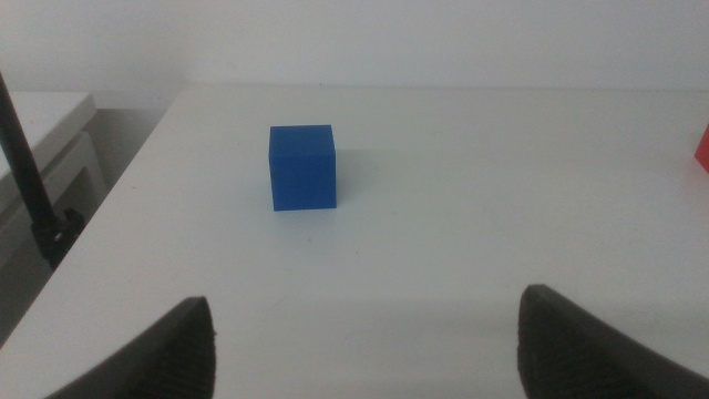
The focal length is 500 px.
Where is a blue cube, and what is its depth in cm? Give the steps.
Location: (301, 166)
Endpoints: (301, 125), (304, 209)
Span in the image = sqrt((304 - 301)**2 + (209 - 125)**2) = 84 px
Actual span ~ 6.9 cm
Depth = focal length * actual span / span in the image = 500 * 6.9 / 84 = 41.1 cm
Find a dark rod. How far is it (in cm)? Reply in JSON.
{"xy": [27, 166], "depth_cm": 42.8}
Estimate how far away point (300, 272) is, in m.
0.34
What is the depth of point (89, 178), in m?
0.61
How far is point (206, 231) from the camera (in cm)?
38.2
